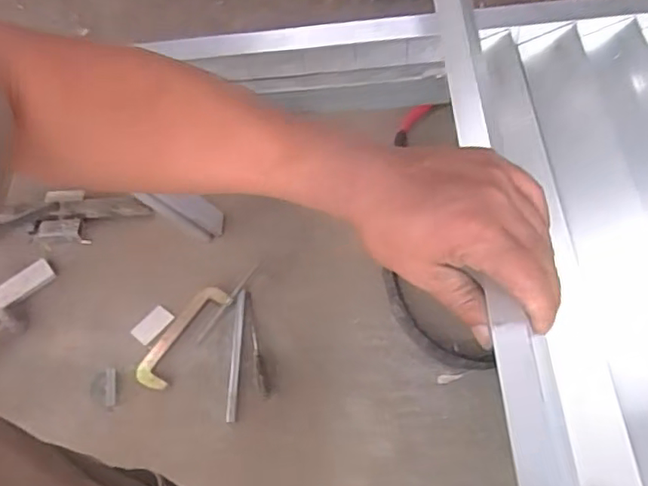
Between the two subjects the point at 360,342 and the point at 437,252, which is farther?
the point at 360,342

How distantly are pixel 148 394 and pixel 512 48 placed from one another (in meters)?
1.213

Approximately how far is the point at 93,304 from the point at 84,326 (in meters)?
0.072

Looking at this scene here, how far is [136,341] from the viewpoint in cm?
166.5

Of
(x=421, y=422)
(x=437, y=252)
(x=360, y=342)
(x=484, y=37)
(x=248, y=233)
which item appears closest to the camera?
(x=437, y=252)

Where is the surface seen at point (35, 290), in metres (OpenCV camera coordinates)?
(-0.892, 0.146, 1.824)

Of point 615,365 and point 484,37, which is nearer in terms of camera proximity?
point 484,37

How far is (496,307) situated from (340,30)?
0.703m

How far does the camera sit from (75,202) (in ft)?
6.280

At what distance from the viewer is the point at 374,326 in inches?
64.65

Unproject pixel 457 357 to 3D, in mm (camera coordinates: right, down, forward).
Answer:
(334, 287, 1540)

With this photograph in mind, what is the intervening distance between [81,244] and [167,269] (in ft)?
1.165

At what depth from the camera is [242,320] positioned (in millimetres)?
1668

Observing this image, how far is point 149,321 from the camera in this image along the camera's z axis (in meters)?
1.694

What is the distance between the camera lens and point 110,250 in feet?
6.247

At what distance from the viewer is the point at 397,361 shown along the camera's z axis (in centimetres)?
157.1

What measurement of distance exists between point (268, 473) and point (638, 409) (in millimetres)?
835

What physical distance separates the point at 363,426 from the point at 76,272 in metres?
1.039

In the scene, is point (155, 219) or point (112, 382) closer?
point (112, 382)

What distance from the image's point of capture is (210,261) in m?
1.819

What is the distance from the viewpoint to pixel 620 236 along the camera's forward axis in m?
1.015

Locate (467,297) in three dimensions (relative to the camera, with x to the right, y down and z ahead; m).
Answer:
(0.085, 0.033, 0.367)

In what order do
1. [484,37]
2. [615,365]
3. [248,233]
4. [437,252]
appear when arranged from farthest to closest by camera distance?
[248,233], [615,365], [484,37], [437,252]
